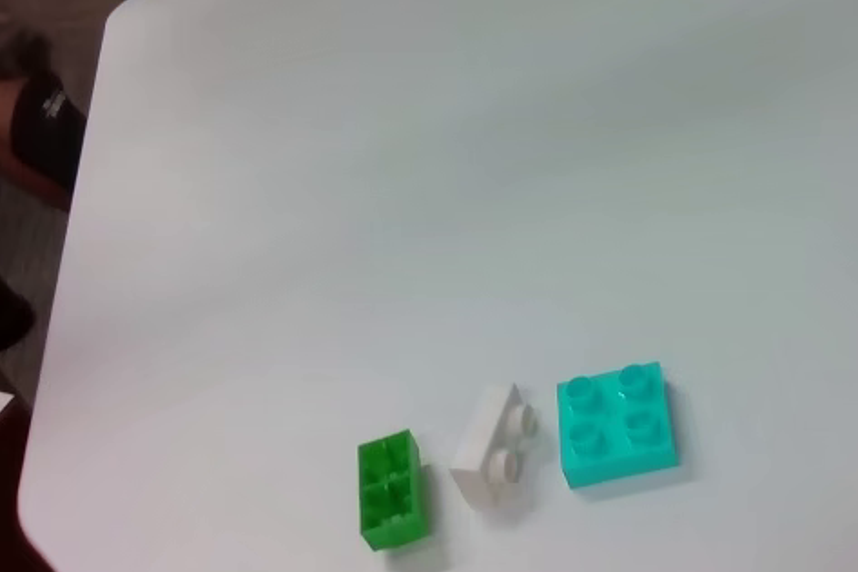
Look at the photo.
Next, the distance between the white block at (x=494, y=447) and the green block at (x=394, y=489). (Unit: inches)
Approximately 1.2in.

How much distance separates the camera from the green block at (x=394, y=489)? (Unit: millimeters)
Close to 312mm.

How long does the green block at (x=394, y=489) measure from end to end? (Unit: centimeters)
Maybe 3.2cm.

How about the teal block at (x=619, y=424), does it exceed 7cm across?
no

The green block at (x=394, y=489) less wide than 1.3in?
yes

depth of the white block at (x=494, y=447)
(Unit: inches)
It's about 12.2in away.

